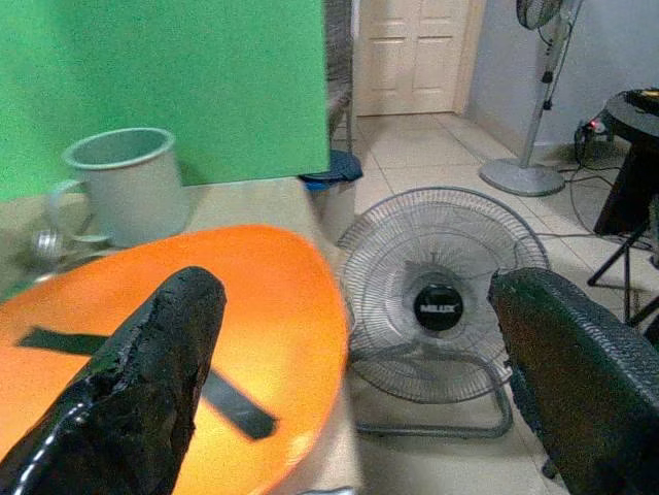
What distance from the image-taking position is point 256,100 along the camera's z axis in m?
0.40

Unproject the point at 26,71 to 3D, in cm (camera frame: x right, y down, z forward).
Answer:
(-26.2, -14.8, 35.6)

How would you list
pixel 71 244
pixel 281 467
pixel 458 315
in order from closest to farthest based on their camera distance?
pixel 281 467 → pixel 71 244 → pixel 458 315

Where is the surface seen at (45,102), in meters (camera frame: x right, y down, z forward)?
(-0.256, -0.127, 0.371)

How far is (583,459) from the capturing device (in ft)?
0.23

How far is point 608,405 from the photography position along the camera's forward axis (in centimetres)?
6.4

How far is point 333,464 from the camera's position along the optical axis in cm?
19.3

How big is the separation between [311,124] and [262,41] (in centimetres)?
8.9

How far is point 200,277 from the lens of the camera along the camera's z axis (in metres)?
0.09

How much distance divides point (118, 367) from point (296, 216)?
327 mm

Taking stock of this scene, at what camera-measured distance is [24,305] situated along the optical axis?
27.0 cm

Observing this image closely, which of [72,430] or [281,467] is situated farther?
[281,467]

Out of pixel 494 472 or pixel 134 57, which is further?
pixel 494 472

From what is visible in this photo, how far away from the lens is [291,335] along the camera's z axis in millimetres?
248

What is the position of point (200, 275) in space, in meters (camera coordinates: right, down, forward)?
(-0.029, 0.007, 0.093)

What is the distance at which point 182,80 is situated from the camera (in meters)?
0.38

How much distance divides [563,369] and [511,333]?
22mm

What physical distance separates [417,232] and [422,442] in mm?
453

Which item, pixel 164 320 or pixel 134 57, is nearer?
pixel 164 320

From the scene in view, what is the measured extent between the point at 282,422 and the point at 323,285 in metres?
0.09

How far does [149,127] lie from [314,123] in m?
0.16

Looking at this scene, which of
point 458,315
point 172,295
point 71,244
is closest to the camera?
point 172,295

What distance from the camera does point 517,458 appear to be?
87.6cm
